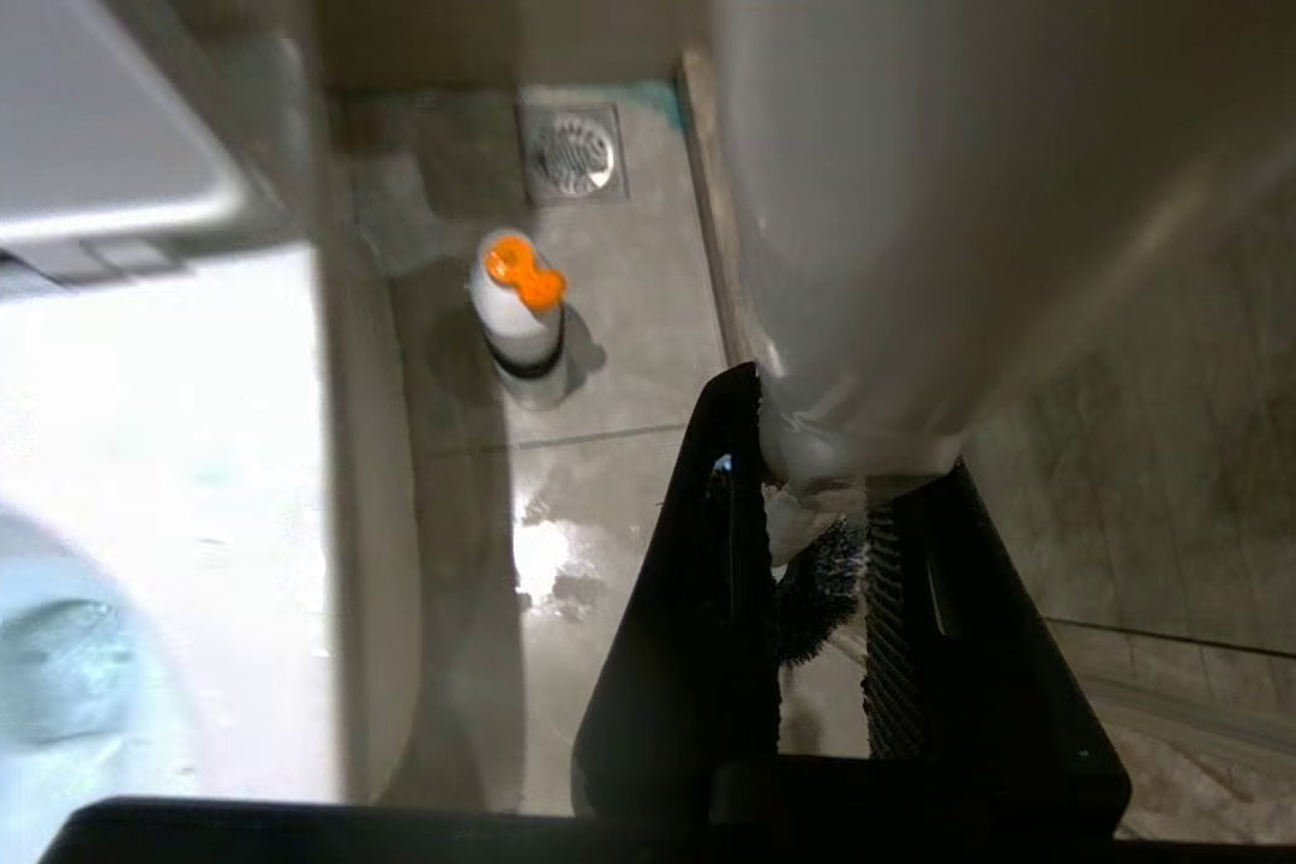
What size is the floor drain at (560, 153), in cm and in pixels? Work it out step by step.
True size: about 9.4 cm
Edge pixels: (525, 155), (619, 151)
Apparent size = sqrt((619 - 525)^2 + (155 - 151)^2) = 94 px
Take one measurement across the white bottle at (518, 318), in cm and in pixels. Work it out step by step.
True size: about 5.4 cm
Edge pixels: (480, 319), (563, 318)
Apparent size = sqrt((563 - 480)^2 + (319 - 318)^2) = 83 px
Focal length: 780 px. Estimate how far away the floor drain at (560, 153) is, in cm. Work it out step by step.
Depth = focal length * true size / apparent size = 780 * 9.4 / 94 = 78.0 cm
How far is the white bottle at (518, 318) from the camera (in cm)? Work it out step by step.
Depth = focal length * true size / apparent size = 780 * 5.4 / 83 = 50.7 cm
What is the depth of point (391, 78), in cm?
73.3
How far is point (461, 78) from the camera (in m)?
0.750
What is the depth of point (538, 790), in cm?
68.1
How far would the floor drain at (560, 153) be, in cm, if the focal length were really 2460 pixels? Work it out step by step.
Depth = focal length * true size / apparent size = 2460 * 9.4 / 94 = 246.0 cm
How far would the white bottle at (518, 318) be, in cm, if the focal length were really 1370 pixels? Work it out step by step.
Depth = focal length * true size / apparent size = 1370 * 5.4 / 83 = 89.1 cm
